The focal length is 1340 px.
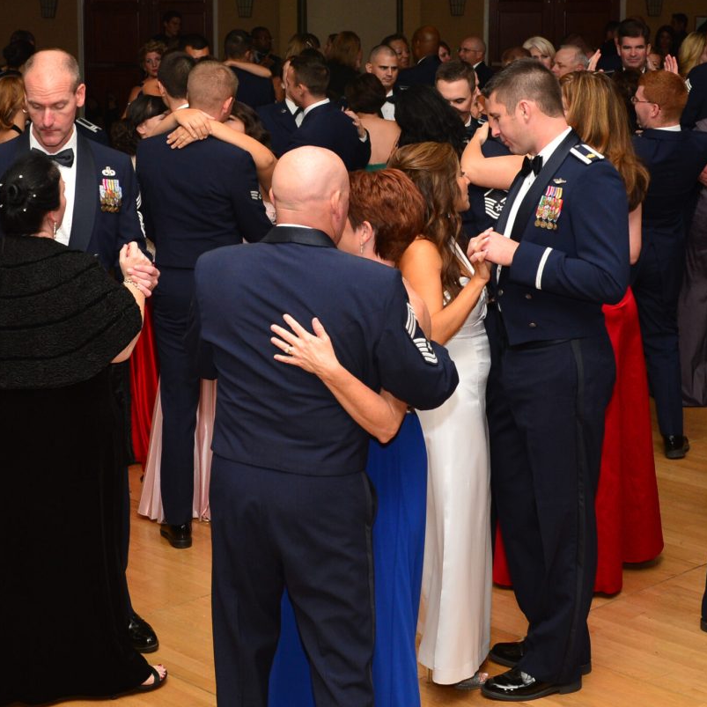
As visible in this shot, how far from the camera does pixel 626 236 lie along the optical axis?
350 cm

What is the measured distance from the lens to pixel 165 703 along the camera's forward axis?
374cm

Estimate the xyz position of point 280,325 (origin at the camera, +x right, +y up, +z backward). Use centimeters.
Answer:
(-15, 6, -270)

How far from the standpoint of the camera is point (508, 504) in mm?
3869

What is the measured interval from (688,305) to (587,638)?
3364 millimetres

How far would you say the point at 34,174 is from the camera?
3374 millimetres

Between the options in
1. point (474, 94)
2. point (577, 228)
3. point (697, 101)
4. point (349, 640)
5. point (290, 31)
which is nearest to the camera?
point (349, 640)

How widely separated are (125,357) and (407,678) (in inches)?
45.3

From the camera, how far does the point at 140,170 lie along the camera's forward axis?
5015 millimetres

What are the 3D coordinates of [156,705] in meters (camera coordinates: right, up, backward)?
(-0.55, -0.99, -3.73)

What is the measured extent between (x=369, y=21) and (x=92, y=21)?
9.90ft

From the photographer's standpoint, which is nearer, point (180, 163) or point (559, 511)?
point (559, 511)

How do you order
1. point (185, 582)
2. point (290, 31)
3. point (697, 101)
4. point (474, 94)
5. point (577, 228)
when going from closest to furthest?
point (577, 228), point (185, 582), point (474, 94), point (697, 101), point (290, 31)

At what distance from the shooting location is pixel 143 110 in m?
5.76

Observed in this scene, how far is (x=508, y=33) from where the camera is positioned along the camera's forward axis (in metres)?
15.0

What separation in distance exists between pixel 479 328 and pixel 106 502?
3.76 feet

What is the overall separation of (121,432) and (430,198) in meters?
1.08

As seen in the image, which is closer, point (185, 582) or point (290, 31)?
point (185, 582)

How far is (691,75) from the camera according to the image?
7601 mm

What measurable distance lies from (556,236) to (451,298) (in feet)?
1.06

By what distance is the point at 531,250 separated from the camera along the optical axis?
3.47 m

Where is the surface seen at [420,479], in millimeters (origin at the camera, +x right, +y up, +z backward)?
(159, -299, -3174)

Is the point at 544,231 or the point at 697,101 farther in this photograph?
the point at 697,101
